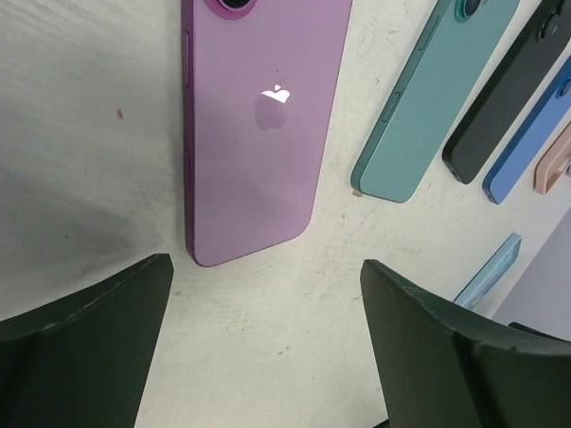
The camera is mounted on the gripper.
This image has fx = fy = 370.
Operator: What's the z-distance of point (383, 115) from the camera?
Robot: The depth of point (383, 115) is 21.0 centimeters.
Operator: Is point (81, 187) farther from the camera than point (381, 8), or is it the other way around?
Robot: Comparing point (381, 8) and point (81, 187), the more distant object is point (381, 8).
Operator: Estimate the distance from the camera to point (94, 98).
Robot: The distance between the camera and point (94, 98) comes out to 11.6 centimeters.
